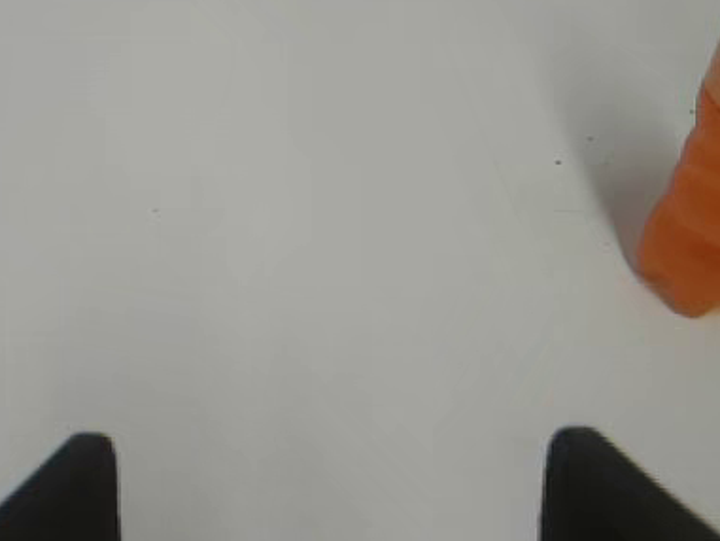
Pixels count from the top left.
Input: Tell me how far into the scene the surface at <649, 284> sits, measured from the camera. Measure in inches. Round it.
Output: 16 inches
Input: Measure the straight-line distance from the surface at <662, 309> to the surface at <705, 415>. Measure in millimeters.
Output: 51 millimeters
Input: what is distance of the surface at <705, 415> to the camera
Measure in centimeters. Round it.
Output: 36 centimeters
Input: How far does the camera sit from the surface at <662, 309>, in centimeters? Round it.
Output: 39 centimeters
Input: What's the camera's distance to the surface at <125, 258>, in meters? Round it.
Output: 0.40 meters
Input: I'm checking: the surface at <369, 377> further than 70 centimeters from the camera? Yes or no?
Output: no
